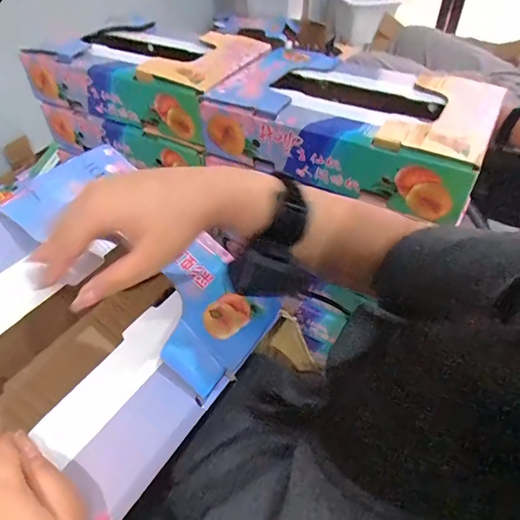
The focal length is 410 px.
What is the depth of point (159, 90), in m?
0.74
